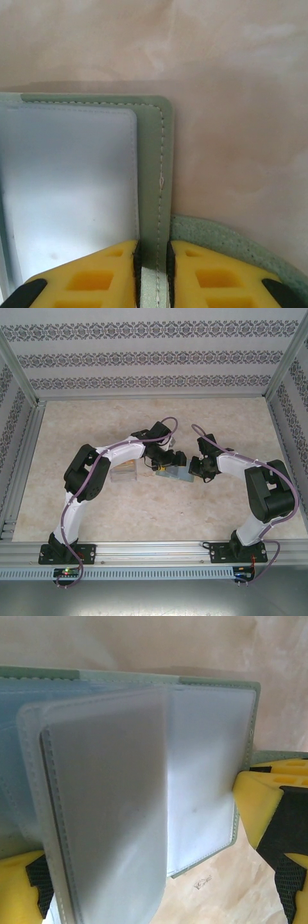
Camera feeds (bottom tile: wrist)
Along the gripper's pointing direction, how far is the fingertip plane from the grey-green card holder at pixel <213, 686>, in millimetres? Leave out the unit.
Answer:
55
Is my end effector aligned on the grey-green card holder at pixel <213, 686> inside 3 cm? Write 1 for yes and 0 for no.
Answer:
0
